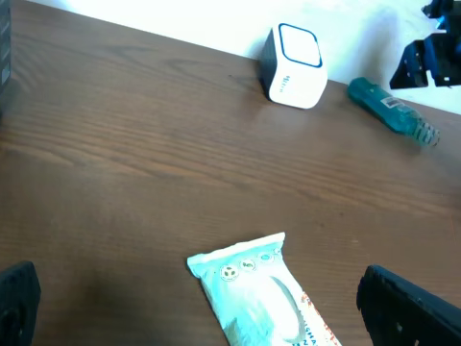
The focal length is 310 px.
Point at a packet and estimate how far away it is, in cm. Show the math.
Location: (267, 313)
Endpoints: (220, 324), (297, 284)
Size in pixels = √((297 − 220)² + (324 − 284)²) = 87 px
Physical size ≈ 6.2 cm
Distance from the camera = focal length × physical size ÷ size in pixels = 310 × 6.2 ÷ 87 = 22.1 cm
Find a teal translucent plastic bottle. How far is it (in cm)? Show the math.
Location: (400, 116)
Endpoints: (349, 83), (437, 143)
Size in pixels = √((437 − 349)² + (143 − 83)²) = 107 px
Physical size ≈ 18.9 cm
Distance from the camera = focal length × physical size ÷ size in pixels = 310 × 18.9 ÷ 107 = 54.8 cm
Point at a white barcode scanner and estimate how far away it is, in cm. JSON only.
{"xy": [293, 70], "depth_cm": 45.6}
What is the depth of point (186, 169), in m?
0.327
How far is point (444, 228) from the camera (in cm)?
39.3
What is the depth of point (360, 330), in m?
0.256
